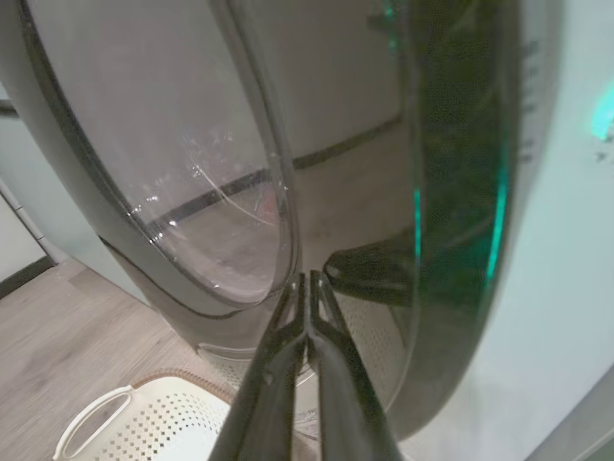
deeper object, the surface at [130, 406] vs the surface at [11, 340]	the surface at [11, 340]
depth to the surface at [7, 345]	0.753 m
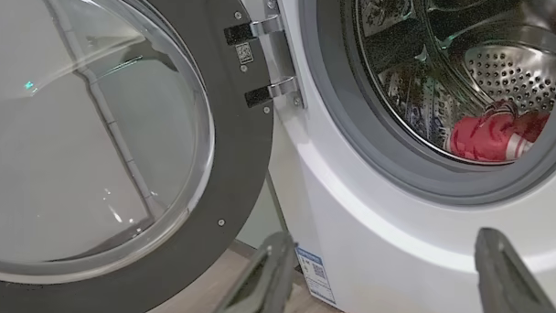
deeper object, the surface at [547, 219] vs the surface at [157, 251]	the surface at [157, 251]
depth to the surface at [105, 286]	0.534 m
